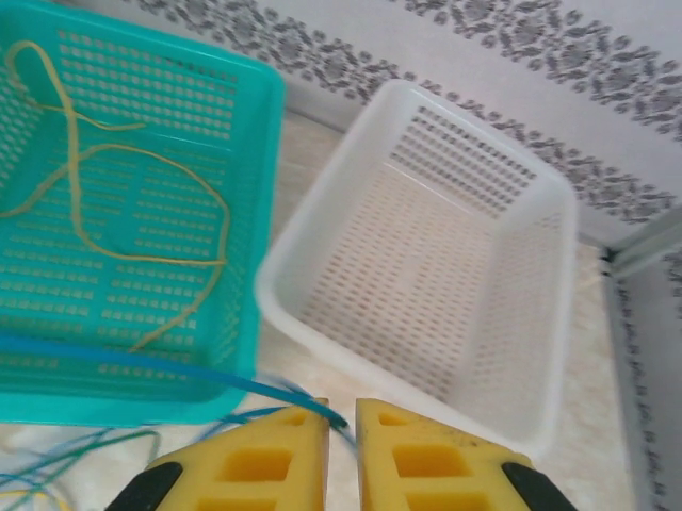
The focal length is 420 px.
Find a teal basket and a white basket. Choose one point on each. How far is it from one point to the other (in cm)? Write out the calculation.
Teal basket: pixel (209, 105), depth ≈ 44.9 cm
White basket: pixel (420, 266), depth ≈ 48.9 cm
Gap across the image ≈ 29.1 cm
Depth gap = 48.9 - 44.9 = 4.0 cm
Straight-line distance = √(gap across the image² + depth gap²) = √(29.1² + 4.0²) = 29.4 cm
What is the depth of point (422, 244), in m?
0.506
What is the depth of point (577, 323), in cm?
53.6
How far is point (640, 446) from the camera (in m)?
0.516
